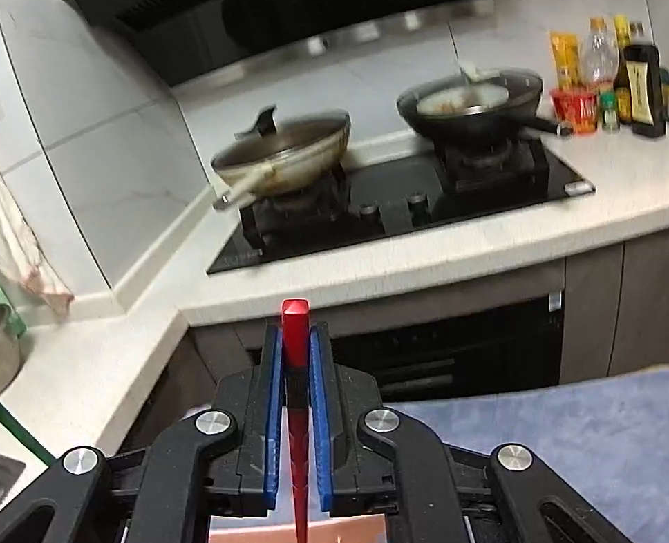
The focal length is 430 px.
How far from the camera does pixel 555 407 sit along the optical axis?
409mm

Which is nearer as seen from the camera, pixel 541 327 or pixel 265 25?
pixel 541 327

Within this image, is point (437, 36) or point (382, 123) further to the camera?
point (382, 123)

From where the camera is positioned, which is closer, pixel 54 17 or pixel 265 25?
pixel 54 17

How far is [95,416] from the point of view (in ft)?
1.734

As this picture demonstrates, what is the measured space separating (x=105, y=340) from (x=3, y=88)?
1.705ft

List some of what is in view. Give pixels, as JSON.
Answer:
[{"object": "red chopstick", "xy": [296, 432]}]

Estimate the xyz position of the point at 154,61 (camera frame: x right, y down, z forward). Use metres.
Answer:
(-0.462, -0.542, 0.943)

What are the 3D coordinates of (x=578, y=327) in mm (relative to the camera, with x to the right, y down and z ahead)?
(461, 113, 710)

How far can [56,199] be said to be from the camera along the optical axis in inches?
26.26

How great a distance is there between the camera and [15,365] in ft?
2.187

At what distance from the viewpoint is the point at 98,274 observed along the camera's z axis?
74.8 cm

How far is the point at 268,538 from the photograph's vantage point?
0.823 ft

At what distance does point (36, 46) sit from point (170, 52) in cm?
39.3

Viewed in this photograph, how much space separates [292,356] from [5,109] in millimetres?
817

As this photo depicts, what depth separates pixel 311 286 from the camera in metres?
0.696

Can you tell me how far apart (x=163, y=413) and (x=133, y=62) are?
854mm

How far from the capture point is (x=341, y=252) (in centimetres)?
76.5
